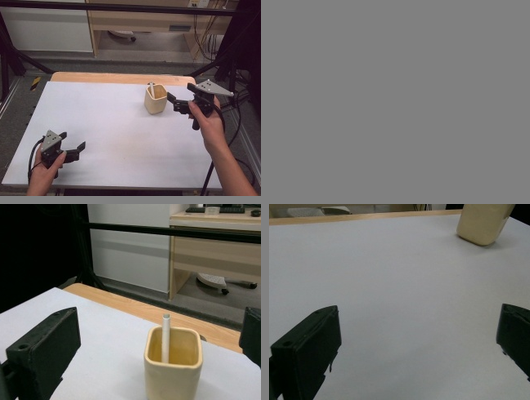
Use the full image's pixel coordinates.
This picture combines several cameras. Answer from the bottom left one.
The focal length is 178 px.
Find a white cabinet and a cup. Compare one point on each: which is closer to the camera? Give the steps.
White cabinet: at (130, 249), depth: about 165.9 cm
Cup: at (172, 371), depth: about 23.8 cm
Comparison: 23.8 < 165.9
Answer: cup
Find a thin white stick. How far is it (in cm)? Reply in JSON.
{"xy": [166, 338], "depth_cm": 28.6}
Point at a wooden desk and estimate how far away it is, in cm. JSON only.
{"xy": [248, 249], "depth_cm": 119.7}
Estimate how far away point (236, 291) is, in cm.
181.3
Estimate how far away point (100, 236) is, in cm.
177.3
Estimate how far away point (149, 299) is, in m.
1.75
